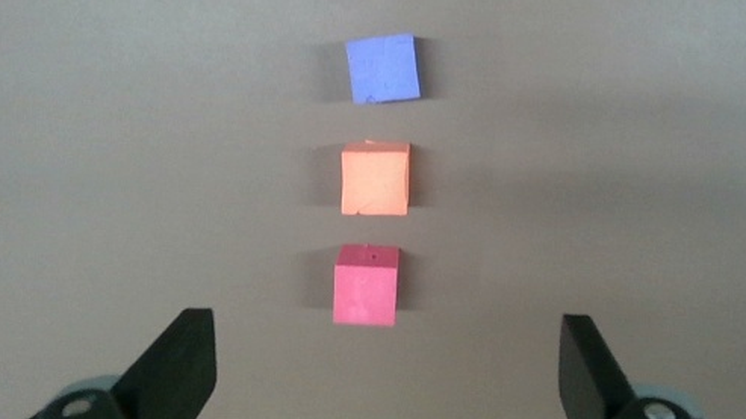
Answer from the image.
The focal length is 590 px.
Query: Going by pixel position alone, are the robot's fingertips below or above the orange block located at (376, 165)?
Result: below
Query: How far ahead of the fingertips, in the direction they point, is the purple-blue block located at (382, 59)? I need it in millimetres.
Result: 382 millimetres
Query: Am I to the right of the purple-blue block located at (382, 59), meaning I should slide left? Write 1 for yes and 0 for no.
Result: 1
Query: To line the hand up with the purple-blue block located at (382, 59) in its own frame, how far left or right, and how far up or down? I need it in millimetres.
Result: left 30 millimetres; up 90 millimetres
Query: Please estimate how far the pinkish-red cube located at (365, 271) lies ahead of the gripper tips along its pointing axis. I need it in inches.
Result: 15.4 inches
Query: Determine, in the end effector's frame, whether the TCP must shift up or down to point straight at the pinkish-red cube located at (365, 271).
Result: down
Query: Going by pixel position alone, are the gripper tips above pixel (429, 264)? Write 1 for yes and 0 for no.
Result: 0
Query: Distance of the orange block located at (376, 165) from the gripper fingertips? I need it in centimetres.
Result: 38.3 centimetres
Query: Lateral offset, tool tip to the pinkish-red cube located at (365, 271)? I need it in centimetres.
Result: left 4.8 centimetres
